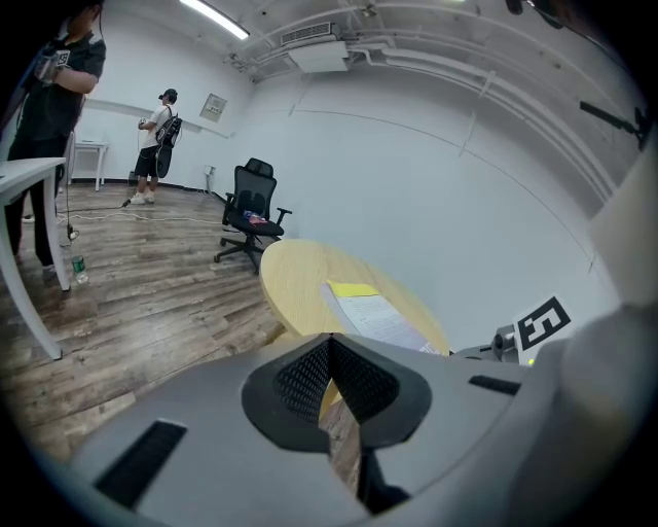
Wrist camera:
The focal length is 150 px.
I need to know which is nearer the camera, point (258, 296) or point (399, 257). Return JSON.
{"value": "point (258, 296)"}

Which of point (316, 135) and point (246, 142) is the camera farther from? Return JSON.
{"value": "point (246, 142)"}

Please determine how far apart point (246, 142) and point (230, 245) are. In metres, please. Return JSON.
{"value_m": 2.52}

Is point (301, 213) more remote from the camera than point (230, 245)? Return JSON.
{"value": true}

